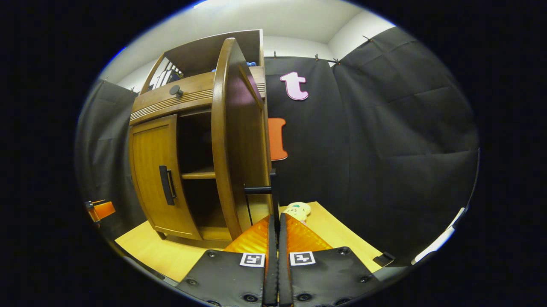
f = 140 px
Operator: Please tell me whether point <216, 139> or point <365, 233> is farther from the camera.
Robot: My answer is point <365, 233>.
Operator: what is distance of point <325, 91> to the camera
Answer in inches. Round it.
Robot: 38 in.
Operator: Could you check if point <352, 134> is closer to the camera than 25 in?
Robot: no
